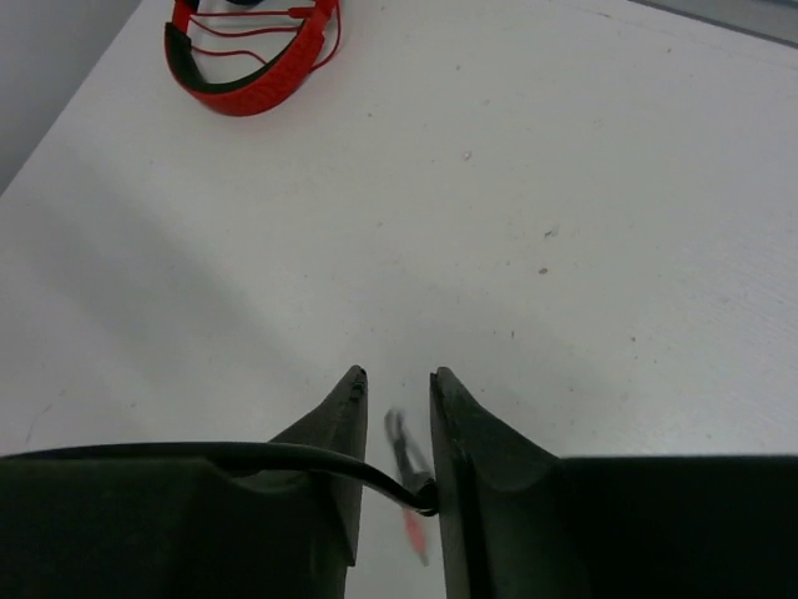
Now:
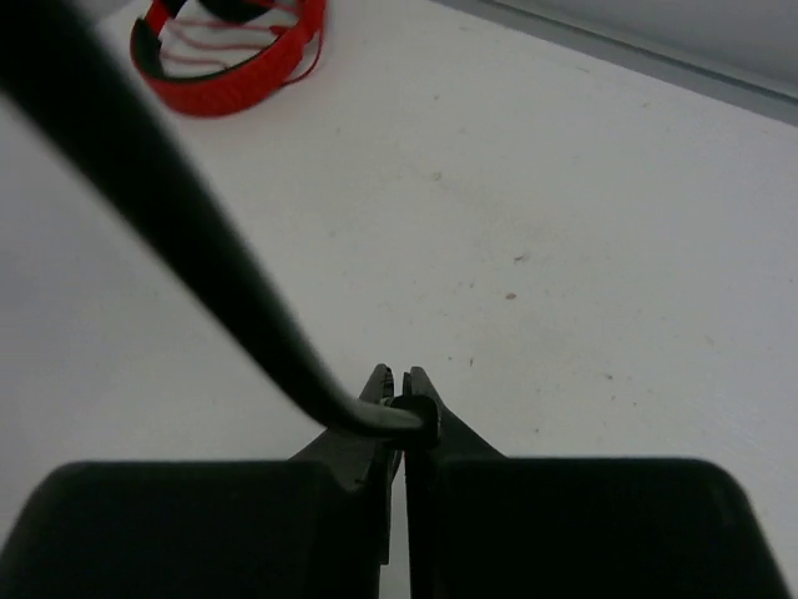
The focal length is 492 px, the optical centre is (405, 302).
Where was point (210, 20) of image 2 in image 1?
[229, 5]
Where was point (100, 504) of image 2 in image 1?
on the gripper
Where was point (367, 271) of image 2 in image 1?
[415, 257]
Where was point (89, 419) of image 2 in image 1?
[215, 403]
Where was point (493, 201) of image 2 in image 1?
[521, 176]
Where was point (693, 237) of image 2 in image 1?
[714, 196]
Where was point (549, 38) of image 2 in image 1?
out of view
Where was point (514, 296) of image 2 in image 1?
[546, 270]
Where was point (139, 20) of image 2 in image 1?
[167, 25]
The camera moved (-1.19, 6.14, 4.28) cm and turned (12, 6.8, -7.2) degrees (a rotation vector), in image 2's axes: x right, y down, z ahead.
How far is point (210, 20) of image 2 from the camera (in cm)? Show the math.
Same point in image 1: (229, 5)
Lens distortion: small
Without the rotation = (229, 5) rotated by (-12, -6.8, 7.2) degrees = (213, 101)
Disparity in y = 101 − 20 = 81 px
Pixels from centre = 101 − 302 = -201 px
Depth = (focal length × move down − pixels from centre × move ahead) / disparity = (492 × 6.14 − (-201) × 4.28) / 81 = (3020.88 − (-860.28)) / 81 = 3881.16 / 81 = 47.9 cm
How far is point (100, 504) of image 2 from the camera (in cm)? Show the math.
Same point in image 1: it moves with the camera, so can't triangulate
Depth ≈ 3.2 cm
